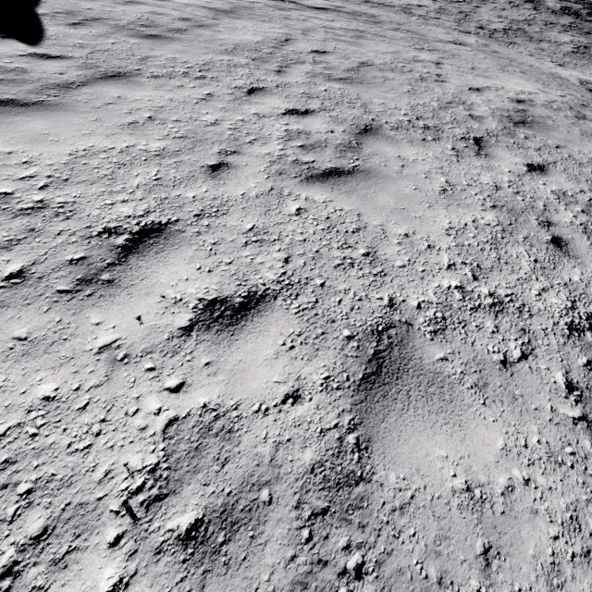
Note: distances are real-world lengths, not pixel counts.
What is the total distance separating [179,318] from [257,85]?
5.20m

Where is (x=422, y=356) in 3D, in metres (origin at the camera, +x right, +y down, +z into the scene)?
(0.92, 0.44, 2.16)

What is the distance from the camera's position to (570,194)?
4.49m

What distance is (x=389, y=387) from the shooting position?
196 centimetres

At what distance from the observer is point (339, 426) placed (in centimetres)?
175

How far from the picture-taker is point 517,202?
13.3ft

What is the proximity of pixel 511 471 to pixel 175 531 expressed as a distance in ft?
6.16

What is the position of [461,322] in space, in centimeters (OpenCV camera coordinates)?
(137, 22, 245)

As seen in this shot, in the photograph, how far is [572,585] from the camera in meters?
1.48

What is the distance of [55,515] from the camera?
132 centimetres

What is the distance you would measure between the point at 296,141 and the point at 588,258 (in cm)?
387

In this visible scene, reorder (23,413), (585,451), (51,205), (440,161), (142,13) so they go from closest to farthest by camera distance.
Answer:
(23,413) < (585,451) < (51,205) < (440,161) < (142,13)

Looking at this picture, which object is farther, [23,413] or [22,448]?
[23,413]

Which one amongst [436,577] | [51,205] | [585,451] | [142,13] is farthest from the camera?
[142,13]

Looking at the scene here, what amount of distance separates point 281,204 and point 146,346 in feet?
6.35

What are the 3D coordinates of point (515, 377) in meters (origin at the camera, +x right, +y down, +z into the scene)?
(1.62, 0.60, 2.19)

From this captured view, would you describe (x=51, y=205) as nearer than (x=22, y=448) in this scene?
No

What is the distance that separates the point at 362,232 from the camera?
3006 mm

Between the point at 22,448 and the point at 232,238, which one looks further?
the point at 232,238

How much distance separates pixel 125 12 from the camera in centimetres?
690

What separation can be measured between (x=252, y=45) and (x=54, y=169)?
6.27m

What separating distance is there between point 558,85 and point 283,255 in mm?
17466

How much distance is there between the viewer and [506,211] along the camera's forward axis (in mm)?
3840
